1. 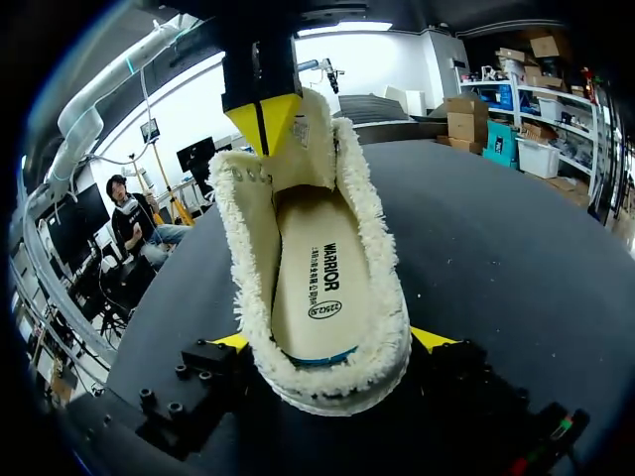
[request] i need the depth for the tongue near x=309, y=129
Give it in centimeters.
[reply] 11.9cm
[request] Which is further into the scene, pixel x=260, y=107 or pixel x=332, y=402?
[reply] Pixel x=260, y=107
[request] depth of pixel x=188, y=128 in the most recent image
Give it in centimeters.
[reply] 220.8cm
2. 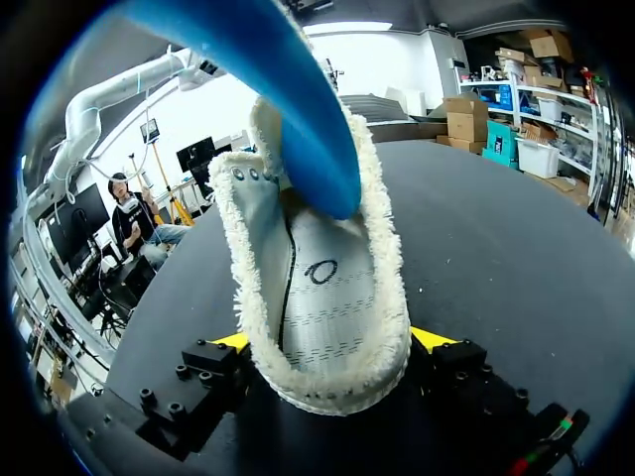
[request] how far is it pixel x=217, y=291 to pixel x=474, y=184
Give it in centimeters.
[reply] 36.0cm
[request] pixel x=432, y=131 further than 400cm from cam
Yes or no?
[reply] No
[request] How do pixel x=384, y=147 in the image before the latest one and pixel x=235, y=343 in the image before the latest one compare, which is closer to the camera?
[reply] Pixel x=235, y=343 in the image before the latest one
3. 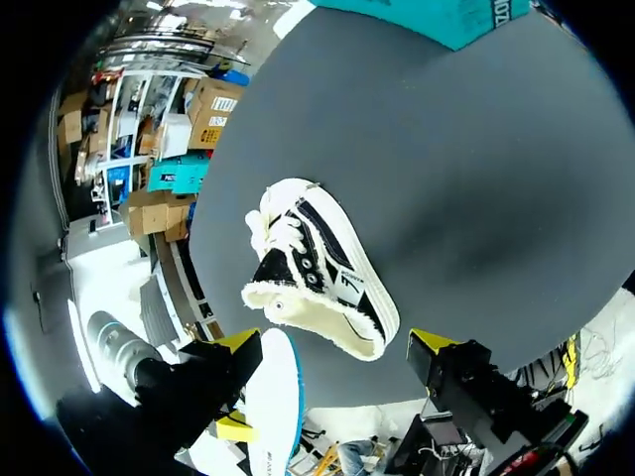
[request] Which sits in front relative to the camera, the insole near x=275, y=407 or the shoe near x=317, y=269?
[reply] The insole
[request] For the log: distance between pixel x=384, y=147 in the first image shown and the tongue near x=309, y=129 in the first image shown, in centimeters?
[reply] 54.9cm
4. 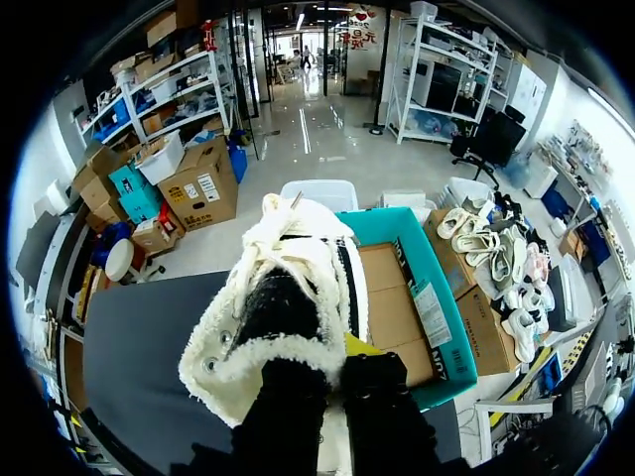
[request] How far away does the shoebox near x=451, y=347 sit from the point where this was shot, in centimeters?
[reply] 27.6cm
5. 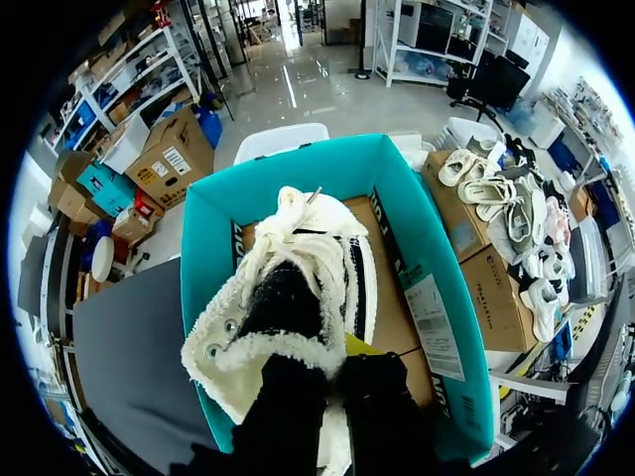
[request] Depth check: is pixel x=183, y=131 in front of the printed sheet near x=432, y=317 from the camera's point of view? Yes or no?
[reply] No
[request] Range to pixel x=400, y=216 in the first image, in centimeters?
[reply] 20.8cm
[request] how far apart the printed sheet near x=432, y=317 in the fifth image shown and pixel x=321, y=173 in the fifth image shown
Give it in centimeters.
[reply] 19.9cm
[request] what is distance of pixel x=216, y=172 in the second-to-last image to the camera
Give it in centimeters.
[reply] 119.7cm
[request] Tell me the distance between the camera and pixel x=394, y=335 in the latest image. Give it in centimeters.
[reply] 24.9cm
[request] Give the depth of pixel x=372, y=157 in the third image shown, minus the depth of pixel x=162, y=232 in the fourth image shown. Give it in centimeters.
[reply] -97.6cm
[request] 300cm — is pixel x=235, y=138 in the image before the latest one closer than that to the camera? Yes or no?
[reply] Yes
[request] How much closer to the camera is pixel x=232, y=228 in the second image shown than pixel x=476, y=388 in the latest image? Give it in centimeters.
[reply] 2.5cm
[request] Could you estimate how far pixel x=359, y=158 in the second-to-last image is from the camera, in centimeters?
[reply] 208.2cm
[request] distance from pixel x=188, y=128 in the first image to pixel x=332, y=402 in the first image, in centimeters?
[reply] 366.4cm
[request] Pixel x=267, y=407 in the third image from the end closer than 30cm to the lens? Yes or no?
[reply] Yes
